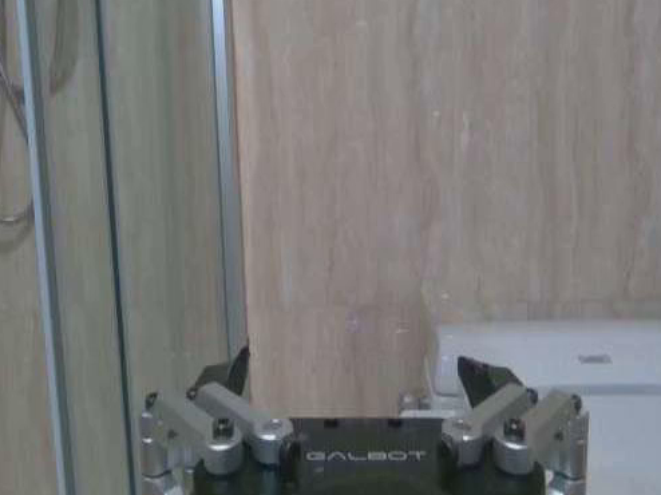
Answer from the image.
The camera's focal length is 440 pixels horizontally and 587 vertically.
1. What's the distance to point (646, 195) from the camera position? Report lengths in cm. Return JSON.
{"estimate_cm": 78.2}
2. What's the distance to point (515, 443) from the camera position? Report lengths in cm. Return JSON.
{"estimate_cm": 11.8}
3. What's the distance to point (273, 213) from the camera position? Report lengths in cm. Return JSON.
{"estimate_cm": 84.9}
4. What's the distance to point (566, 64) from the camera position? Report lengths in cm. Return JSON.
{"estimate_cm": 78.6}
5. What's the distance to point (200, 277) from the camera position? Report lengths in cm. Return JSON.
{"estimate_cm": 77.2}
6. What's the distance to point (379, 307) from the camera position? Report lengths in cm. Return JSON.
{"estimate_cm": 84.2}
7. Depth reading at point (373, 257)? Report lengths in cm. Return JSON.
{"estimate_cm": 84.0}
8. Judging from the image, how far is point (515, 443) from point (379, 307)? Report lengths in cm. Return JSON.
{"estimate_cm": 72.8}
